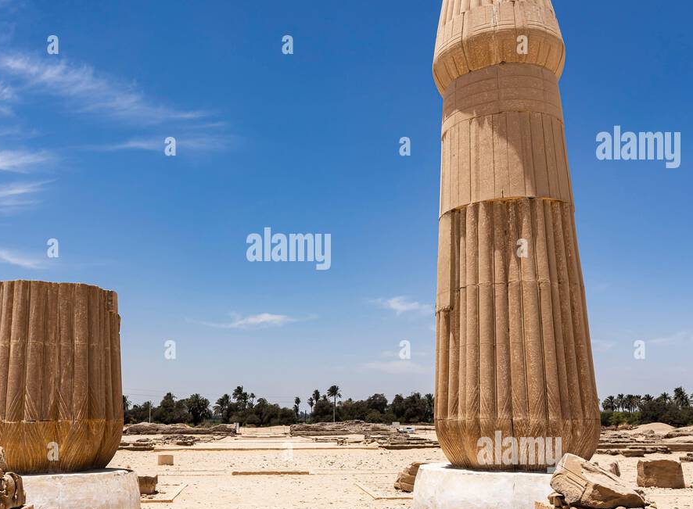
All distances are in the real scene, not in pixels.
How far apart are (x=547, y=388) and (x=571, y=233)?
2500mm

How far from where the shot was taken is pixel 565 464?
6460 millimetres

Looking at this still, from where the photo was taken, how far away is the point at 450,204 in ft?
36.2

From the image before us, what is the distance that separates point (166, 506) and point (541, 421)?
738cm

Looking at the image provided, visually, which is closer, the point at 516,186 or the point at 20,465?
the point at 20,465

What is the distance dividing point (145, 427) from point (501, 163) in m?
40.4

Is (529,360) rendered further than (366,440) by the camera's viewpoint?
No

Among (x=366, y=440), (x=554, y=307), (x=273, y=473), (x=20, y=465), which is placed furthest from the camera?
(x=366, y=440)

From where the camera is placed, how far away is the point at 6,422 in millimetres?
8362

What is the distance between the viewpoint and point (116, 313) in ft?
32.8

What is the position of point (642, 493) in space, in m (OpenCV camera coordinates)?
(2.68, 2.18, 6.19)

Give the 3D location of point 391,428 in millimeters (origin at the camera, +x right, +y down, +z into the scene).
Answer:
(3259, 12731, 48491)

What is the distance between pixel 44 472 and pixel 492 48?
361 inches

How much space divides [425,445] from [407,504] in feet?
66.6

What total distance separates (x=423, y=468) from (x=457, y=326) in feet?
7.52

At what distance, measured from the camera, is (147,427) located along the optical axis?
45.0 m

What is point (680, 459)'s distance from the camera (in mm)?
25991

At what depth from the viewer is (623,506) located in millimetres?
6034

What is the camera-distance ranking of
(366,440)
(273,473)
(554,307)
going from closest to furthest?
(554,307) → (273,473) → (366,440)

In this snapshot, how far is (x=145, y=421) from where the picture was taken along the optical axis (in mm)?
67659

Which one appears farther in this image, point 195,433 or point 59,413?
point 195,433

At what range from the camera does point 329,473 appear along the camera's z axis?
20514 millimetres

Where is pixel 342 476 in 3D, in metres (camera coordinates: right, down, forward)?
(-0.11, 6.61, 19.51)
